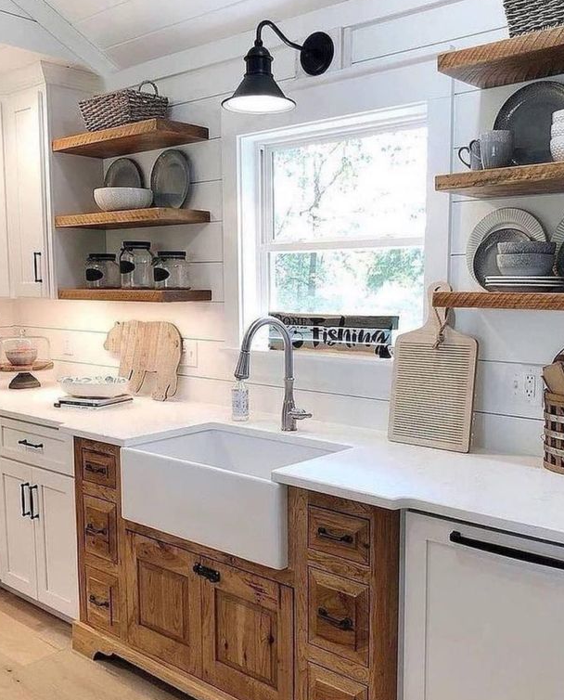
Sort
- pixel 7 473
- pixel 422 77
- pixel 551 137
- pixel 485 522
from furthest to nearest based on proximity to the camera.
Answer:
pixel 7 473 > pixel 422 77 > pixel 551 137 > pixel 485 522

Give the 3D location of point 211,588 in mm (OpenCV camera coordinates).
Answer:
(-219, 733, 2282)

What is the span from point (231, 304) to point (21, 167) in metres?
1.32

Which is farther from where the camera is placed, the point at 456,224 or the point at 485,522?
the point at 456,224

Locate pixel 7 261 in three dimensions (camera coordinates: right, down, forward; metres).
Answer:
(-1.34, -0.43, 3.65)

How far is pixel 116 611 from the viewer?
2.63 meters

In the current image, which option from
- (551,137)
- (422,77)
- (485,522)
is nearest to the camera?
(485,522)

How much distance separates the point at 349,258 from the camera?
2.82 metres

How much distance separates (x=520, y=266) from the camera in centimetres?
205

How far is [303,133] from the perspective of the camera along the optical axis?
2842 millimetres

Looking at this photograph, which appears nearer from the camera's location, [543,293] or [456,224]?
[543,293]

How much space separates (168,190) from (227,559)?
1699mm

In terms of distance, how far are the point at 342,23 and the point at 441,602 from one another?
192 cm

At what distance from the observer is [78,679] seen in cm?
260

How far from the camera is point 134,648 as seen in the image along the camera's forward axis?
8.43ft

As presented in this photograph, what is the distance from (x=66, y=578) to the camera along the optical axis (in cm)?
286

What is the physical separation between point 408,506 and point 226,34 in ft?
6.75

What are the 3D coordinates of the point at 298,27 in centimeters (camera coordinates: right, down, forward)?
(6, -117, 270)

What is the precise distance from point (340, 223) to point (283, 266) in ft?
1.06

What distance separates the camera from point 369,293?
9.09 feet

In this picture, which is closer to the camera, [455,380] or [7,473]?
[455,380]

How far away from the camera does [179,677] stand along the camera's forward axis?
2400 millimetres

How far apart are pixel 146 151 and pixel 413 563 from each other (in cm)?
227
